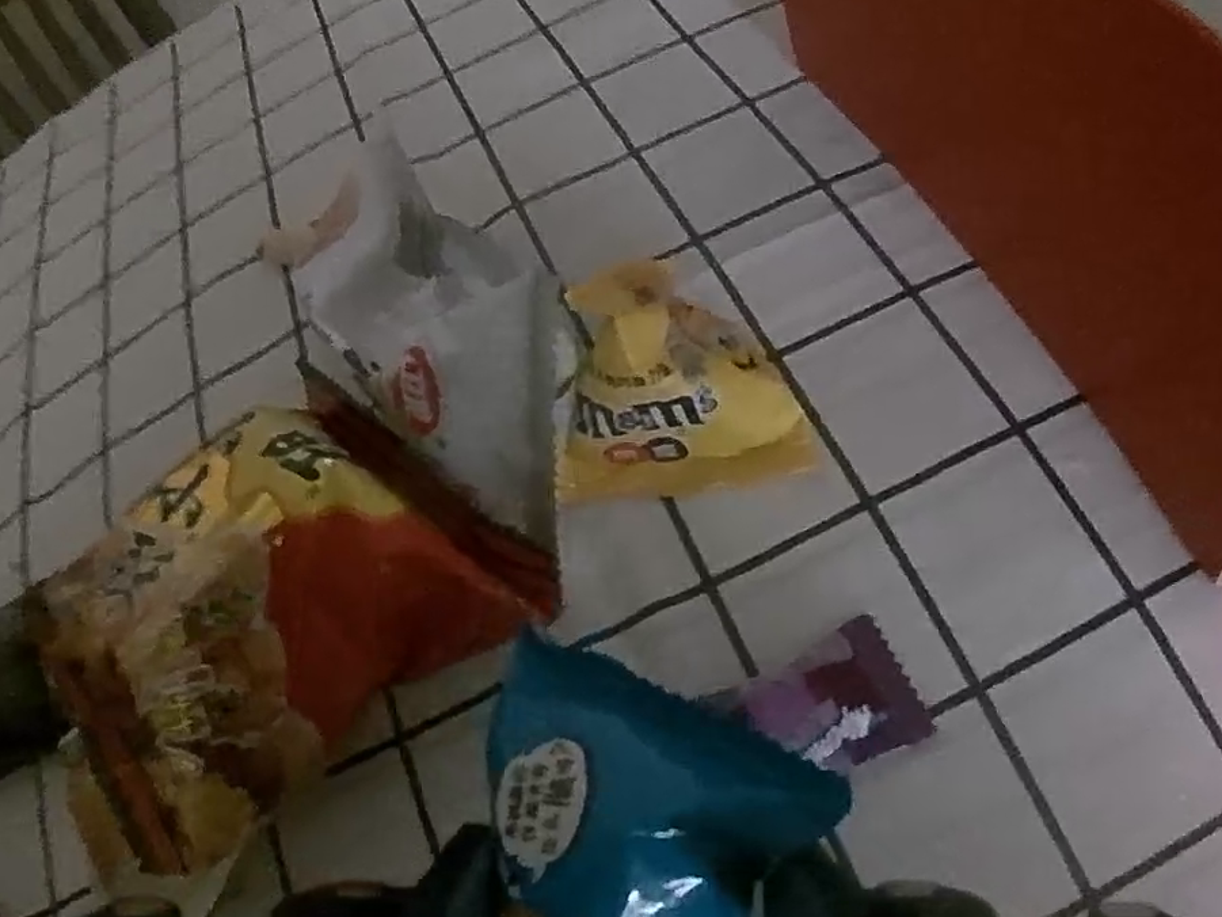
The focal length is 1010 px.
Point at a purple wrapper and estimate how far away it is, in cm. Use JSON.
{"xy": [841, 711], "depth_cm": 18.8}
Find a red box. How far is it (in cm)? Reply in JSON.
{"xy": [1065, 134], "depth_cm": 15.7}
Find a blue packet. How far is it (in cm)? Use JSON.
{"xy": [631, 853], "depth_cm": 12.4}
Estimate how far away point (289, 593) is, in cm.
18.2
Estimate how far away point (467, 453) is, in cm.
19.6
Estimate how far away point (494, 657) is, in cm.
22.1
